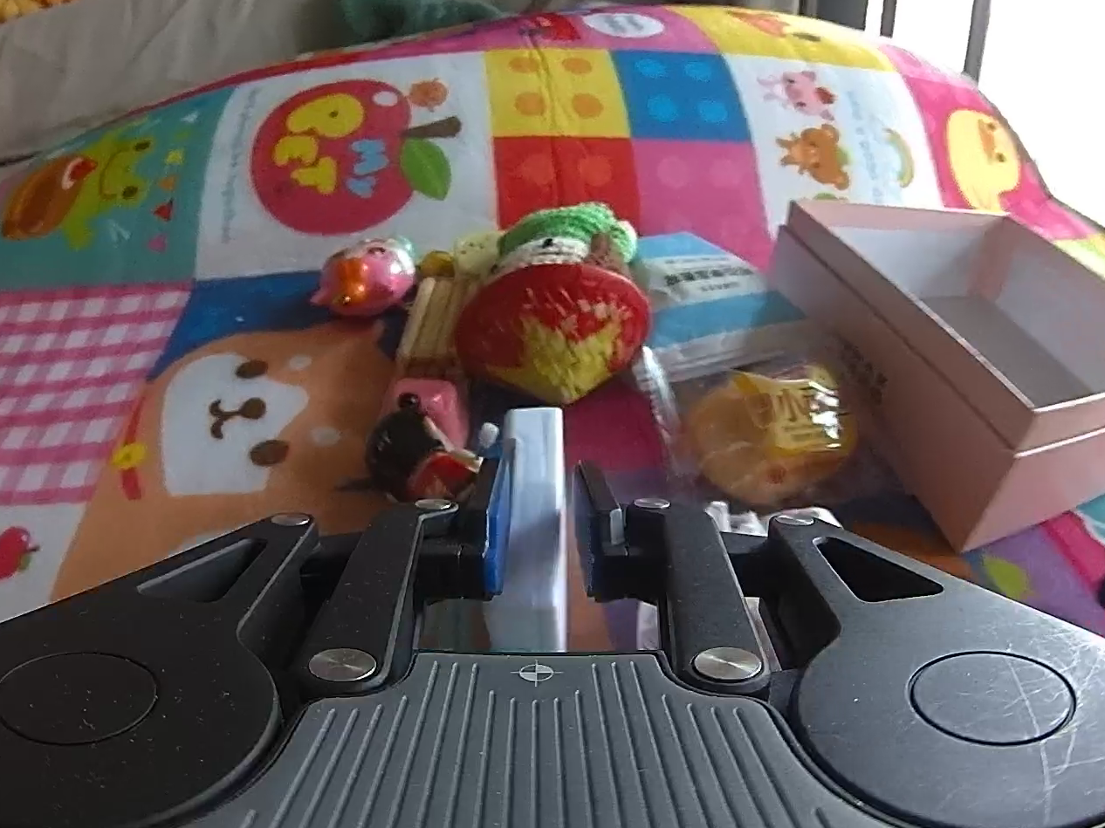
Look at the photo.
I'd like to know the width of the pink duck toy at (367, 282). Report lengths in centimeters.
Roughly 5.0cm
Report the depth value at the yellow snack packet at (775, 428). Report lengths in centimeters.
Roughly 21.6cm
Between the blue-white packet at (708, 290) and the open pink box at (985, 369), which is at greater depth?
The blue-white packet
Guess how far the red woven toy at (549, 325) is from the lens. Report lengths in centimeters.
Roughly 24.0cm
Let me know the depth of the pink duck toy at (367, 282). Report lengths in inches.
Roughly 12.3in
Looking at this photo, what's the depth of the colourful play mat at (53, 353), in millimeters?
Roughly 314mm
